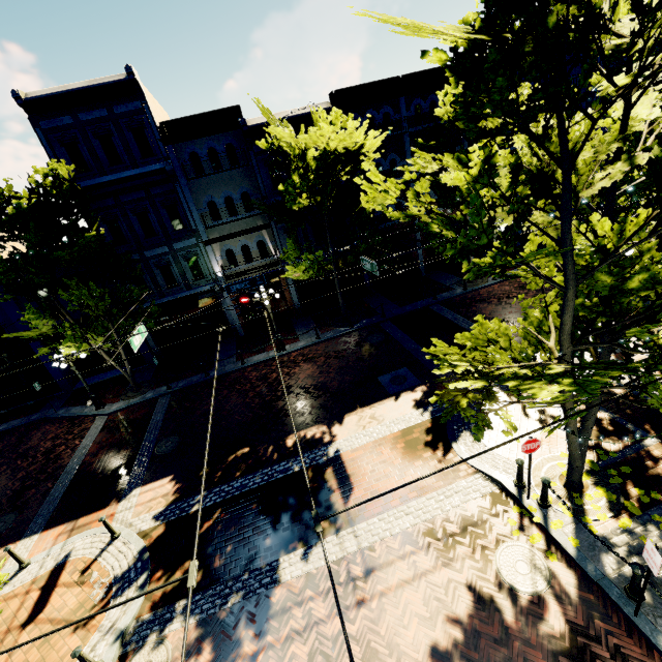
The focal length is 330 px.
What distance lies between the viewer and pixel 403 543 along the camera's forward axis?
7969 mm

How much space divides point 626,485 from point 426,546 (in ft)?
16.3

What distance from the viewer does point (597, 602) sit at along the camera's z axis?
20.4ft

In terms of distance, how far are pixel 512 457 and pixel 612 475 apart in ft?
7.10

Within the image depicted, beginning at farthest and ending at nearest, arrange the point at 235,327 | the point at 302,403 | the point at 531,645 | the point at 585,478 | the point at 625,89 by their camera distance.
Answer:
the point at 235,327
the point at 302,403
the point at 585,478
the point at 531,645
the point at 625,89

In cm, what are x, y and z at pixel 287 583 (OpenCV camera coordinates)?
(-103, 594, 777)

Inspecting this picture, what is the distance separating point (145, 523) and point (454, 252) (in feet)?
38.5

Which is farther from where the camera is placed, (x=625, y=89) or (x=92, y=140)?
(x=92, y=140)

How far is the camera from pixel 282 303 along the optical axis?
867 inches

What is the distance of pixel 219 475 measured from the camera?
1133 centimetres

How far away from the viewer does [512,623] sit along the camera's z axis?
20.5ft

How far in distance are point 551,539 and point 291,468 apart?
7.14 metres

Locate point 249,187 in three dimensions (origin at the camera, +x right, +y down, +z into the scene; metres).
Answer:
(-4.67, -8.24, 19.03)

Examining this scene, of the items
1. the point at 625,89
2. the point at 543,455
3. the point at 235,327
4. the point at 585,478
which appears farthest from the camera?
the point at 235,327

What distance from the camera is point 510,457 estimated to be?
9266 mm

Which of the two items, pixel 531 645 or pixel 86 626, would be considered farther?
pixel 86 626

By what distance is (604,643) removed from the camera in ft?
18.8

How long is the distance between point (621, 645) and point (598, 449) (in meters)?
4.40

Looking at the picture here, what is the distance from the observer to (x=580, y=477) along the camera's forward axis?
780 cm

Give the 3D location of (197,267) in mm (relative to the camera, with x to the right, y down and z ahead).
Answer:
(-8031, -3814, 19844)

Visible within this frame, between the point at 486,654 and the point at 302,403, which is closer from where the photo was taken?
the point at 486,654

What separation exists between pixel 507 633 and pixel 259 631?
4.96m

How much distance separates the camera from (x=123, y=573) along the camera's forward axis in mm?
8906
